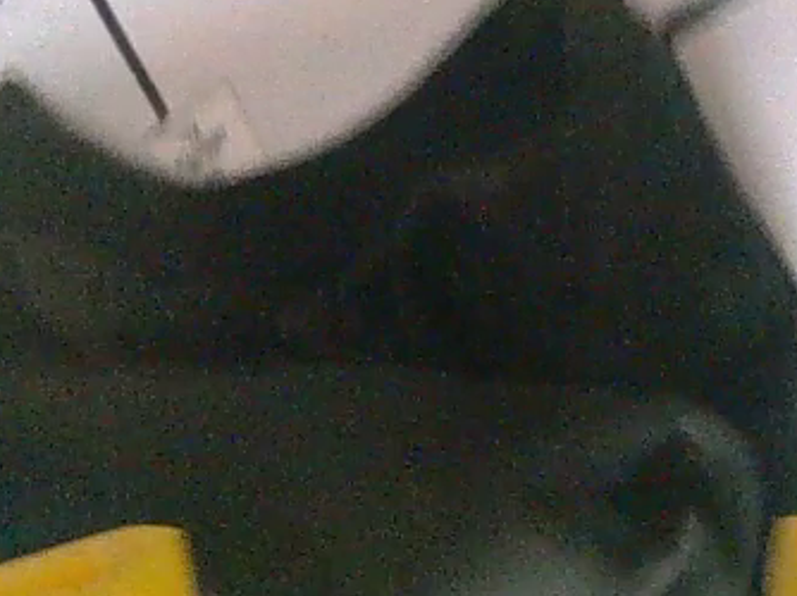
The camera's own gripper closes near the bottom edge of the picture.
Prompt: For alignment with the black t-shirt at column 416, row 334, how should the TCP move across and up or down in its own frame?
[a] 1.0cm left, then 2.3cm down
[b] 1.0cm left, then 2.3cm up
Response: [a]

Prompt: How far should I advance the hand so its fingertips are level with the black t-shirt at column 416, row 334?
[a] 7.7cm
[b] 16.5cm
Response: [a]

